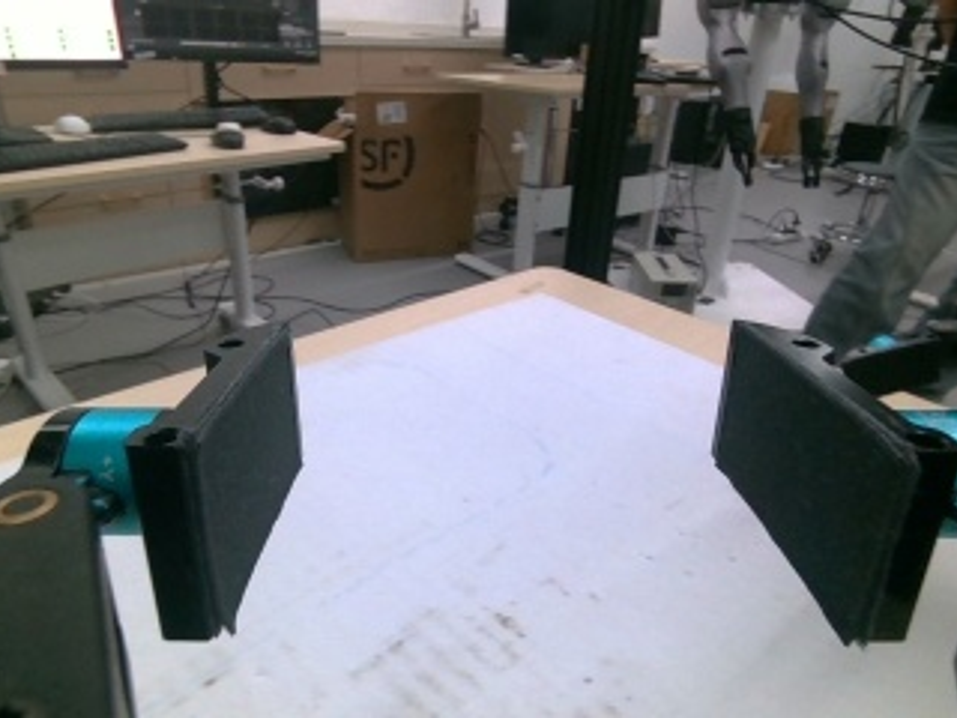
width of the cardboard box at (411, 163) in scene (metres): 0.54
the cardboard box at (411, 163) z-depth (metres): 2.61
